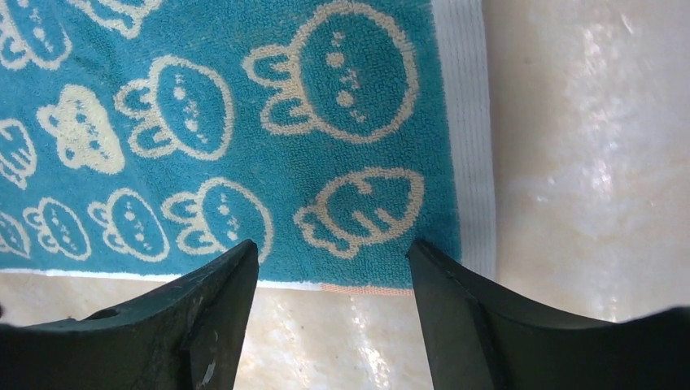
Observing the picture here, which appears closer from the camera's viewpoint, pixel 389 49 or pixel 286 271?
pixel 389 49

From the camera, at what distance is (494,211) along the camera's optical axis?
13.4 cm

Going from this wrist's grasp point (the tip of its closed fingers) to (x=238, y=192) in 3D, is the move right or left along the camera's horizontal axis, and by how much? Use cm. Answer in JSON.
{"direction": "left", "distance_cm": 4.8}

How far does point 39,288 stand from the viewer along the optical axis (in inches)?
12.25

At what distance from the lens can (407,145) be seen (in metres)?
0.133

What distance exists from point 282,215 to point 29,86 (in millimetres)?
164

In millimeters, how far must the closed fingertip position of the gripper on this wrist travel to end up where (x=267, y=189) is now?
44

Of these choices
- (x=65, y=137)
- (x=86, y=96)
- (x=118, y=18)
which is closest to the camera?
(x=118, y=18)

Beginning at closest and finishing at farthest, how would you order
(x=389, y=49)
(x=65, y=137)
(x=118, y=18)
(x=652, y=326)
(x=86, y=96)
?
(x=652, y=326)
(x=389, y=49)
(x=118, y=18)
(x=86, y=96)
(x=65, y=137)

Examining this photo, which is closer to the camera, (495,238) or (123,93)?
(495,238)

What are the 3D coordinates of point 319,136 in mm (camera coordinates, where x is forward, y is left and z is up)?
(145, 11, 25)

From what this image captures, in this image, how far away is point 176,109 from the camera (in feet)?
0.539

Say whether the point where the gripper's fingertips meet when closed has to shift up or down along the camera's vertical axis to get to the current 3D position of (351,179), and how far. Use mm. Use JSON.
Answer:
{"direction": "up", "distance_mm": 28}

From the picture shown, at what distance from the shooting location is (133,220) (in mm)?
213

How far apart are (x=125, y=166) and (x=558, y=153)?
208mm

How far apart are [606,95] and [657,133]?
19 millimetres

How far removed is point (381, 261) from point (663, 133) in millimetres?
109

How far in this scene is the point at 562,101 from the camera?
0.361 ft

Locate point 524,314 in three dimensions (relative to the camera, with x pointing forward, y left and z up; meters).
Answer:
(0.071, -0.036, -0.024)

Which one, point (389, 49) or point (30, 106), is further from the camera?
point (30, 106)

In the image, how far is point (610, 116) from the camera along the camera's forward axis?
0.353 feet

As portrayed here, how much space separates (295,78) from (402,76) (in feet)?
0.138

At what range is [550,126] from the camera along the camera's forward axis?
11.4 cm

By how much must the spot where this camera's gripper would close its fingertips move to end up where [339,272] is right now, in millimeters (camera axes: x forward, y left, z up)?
(24, -1, -17)

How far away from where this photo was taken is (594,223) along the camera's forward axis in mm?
123

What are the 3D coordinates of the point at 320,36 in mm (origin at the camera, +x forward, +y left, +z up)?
(127, 9, 58)

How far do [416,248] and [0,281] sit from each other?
1.356 feet
